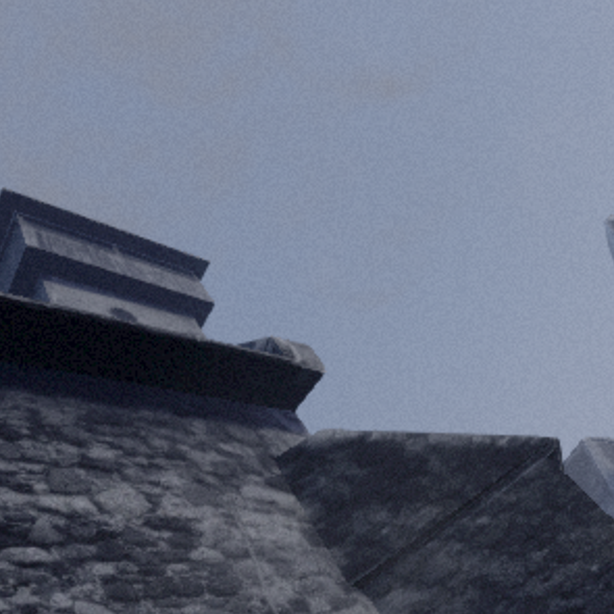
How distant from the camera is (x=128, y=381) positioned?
5267mm

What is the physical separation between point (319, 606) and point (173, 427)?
177 cm

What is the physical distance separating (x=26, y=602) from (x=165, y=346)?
243 cm

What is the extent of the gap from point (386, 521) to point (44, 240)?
31.1ft

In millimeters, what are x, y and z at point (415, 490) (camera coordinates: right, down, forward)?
(768, 1330, 4642)

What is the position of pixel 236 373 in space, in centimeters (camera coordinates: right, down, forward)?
(-61, 61, 567)

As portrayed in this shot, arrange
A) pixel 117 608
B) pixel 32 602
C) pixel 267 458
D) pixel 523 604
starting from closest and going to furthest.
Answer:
pixel 32 602 → pixel 117 608 → pixel 523 604 → pixel 267 458

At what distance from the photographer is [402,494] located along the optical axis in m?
4.66

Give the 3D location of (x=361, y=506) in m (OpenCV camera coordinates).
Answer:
(0.39, 1.47, 4.70)

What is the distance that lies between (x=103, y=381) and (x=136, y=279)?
7824 mm

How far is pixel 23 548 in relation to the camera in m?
3.29

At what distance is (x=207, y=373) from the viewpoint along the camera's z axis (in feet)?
18.2

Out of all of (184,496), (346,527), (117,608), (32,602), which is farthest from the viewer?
(346,527)

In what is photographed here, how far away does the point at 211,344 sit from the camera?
5388mm

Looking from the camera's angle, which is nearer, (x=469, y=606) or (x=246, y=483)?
(x=469, y=606)

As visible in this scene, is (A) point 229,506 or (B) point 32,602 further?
(A) point 229,506

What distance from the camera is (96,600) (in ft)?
10.6

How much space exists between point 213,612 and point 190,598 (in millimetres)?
150

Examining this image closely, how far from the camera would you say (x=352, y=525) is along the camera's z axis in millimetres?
4629

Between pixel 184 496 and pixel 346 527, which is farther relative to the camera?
pixel 346 527

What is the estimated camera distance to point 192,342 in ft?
17.3

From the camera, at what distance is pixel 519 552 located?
13.5ft

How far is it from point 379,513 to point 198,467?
1.34 meters
